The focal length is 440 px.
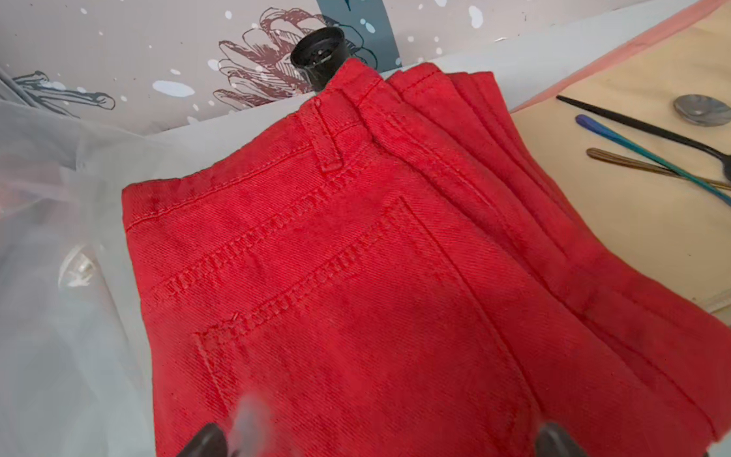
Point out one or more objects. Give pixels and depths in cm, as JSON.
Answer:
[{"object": "red trousers", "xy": [355, 314], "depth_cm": 21.4}]

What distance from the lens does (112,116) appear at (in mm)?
756

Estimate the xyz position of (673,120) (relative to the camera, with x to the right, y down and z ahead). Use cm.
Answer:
(28.4, -9.4, 39.2)

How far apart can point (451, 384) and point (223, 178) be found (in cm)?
17.4

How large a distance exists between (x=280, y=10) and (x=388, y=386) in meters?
0.545

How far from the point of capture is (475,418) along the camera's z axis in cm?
17.0

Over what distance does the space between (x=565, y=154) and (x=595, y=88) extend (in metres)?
0.086

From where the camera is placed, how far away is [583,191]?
0.387m

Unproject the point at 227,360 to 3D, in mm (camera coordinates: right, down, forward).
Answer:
(-67, 59, 219)

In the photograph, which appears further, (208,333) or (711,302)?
(711,302)

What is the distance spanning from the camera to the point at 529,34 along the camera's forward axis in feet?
1.776

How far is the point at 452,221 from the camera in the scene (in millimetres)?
212

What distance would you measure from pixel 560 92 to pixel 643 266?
20.2cm

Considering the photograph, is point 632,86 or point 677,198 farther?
point 632,86

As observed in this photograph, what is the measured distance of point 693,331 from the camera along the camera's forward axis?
174mm

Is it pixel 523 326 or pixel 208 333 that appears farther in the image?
pixel 208 333

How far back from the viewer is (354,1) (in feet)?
1.885

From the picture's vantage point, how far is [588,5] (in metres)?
0.543
